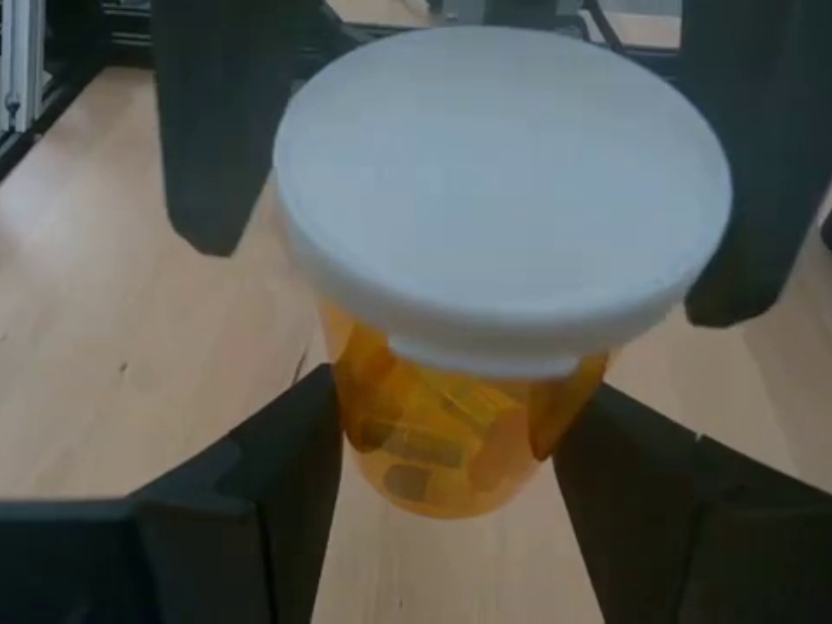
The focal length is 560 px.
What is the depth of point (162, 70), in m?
0.076
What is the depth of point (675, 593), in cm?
6.5
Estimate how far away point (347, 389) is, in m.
0.078
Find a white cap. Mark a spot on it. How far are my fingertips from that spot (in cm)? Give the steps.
Where the fingertips would meet: at (437, 407), depth: about 10.9 cm
White cap: at (505, 179), depth: about 5.3 cm
Forward = object depth - fingertip depth = 5.3 - 10.9 = -5.6 cm
Right of the fingertips: about 0.1 cm
Down from the fingertips: about -3.1 cm
Straight-line distance = sqrt(forward^2 + right^2 + down^2) = sqrt((-5.6)^2 + 0.1^2 + (-3.1)^2) = 6.4 cm
